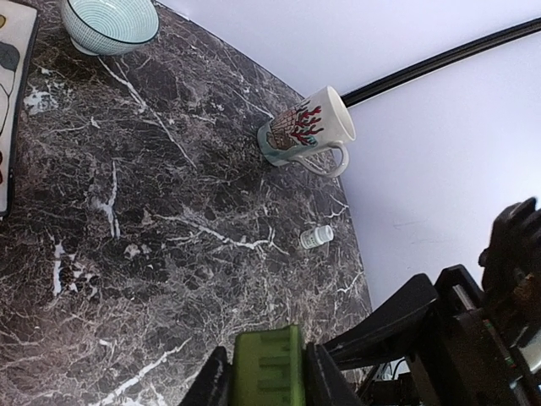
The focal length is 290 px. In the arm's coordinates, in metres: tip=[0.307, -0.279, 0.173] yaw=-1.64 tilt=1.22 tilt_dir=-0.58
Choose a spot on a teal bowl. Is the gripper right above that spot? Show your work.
Teal bowl: pixel (106, 19)
Going straight down, the gripper lands at: (270, 358)
Gap right in the picture ≈ -0.110 m
Gap up in the picture ≈ 0.300 m
Picture right, in the arm's axes = (cos(yaw), sin(yaw)) = (cos(-1.64), sin(-1.64)) = (-0.069, -0.998)
Picture up, in the arm's axes = (-sin(yaw), cos(yaw)) = (0.998, -0.069)
Move = gap right × picture right + gap up × picture up = -0.110 × (-0.069, -0.998) + 0.300 × (0.998, -0.069) = (0.307, 0.089) m
Target = tip + move = (0.307, -0.279) + (0.307, 0.089) = (0.614, -0.190) m
Length of the move = √(0.307² + 0.089²) = 0.320 m
Lined up (within 0.02 m)? 0.320 ≥ 0.02, so no
